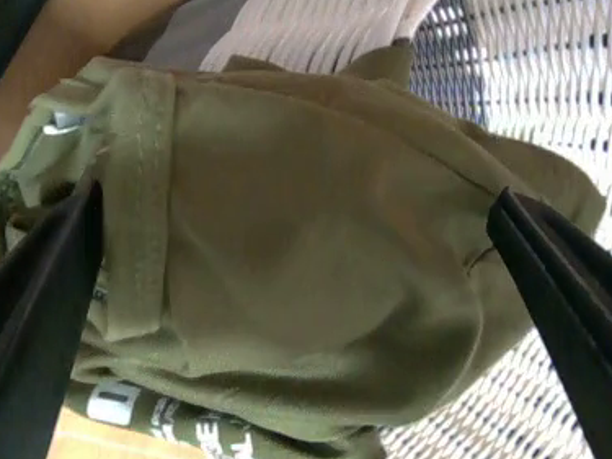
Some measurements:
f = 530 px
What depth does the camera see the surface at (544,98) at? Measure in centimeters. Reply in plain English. The range from the camera to the surface at (544,98) is 36.4 centimeters.
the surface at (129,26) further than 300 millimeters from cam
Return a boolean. True
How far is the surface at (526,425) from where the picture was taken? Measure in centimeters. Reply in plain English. In this image, the depth of the surface at (526,425) is roughly 44.4 centimeters.
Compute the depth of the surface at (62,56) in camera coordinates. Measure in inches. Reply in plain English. The surface at (62,56) lies at roughly 19.0 inches from the camera.
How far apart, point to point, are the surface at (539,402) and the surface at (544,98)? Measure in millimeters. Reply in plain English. Going straight from the surface at (539,402) to the surface at (544,98) covers 245 millimeters.
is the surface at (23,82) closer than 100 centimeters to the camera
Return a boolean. True
